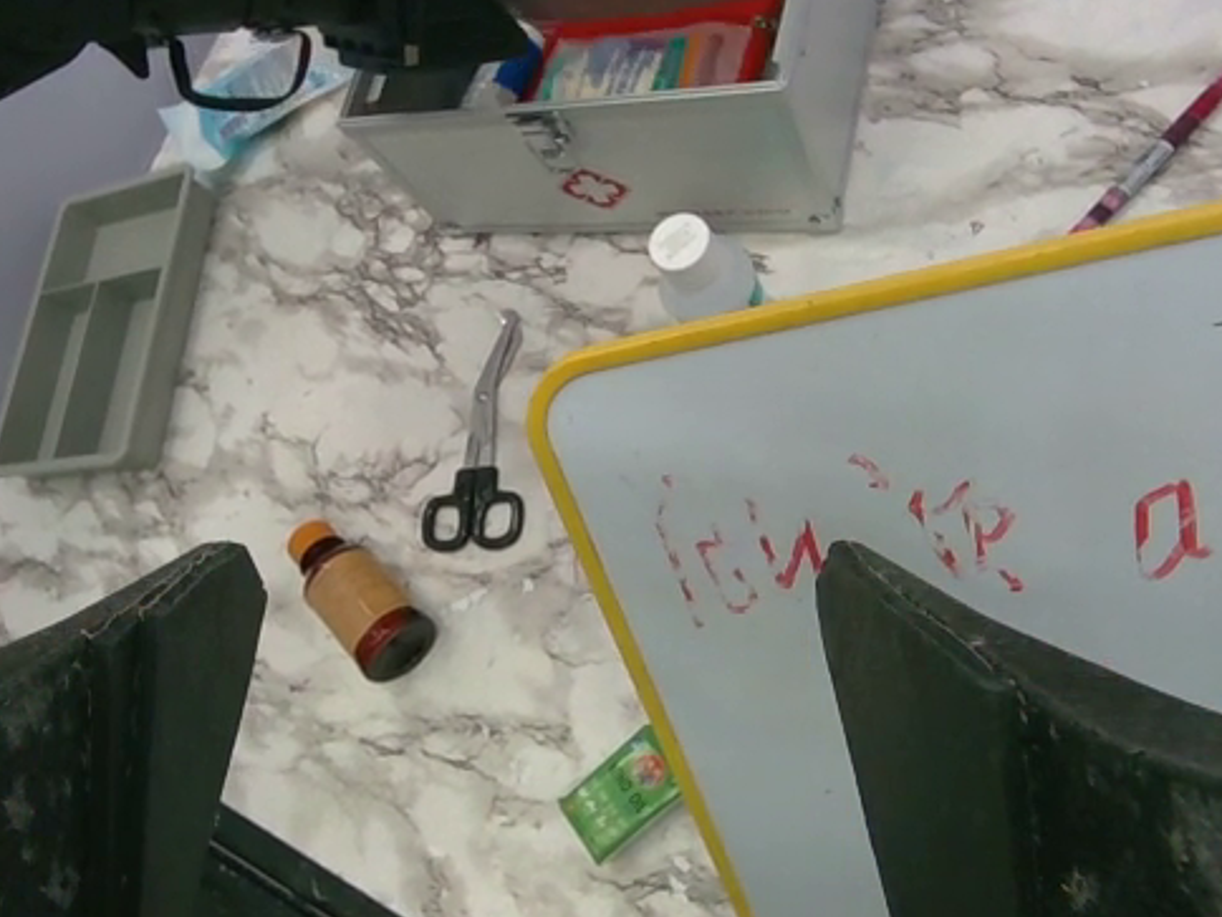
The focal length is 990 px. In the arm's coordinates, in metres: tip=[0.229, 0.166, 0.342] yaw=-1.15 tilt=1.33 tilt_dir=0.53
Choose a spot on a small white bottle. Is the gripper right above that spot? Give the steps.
Small white bottle: pixel (705, 269)
Where the gripper would land: (819, 740)
Gap right in the image ≈ -0.033 m
Gap up in the image ≈ 0.209 m
Image right, in the arm's axes = (cos(yaw), sin(yaw)) = (cos(-1.15), sin(-1.15)) = (0.408, -0.913)
Image up, in the arm's axes = (-sin(yaw), cos(yaw)) = (0.913, 0.408)
Move = gap right · image right + gap up · image up = -0.033 · (0.408, -0.913) + 0.209 · (0.913, 0.408) = (0.177, 0.115) m
Target = tip + move = (0.229, 0.166) + (0.177, 0.115) = (0.406, 0.281) m
Distance to move = √(0.177² + 0.115²) = 0.211 m
Lined up (within 0.02 m)? 0.211 ≥ 0.02, so no
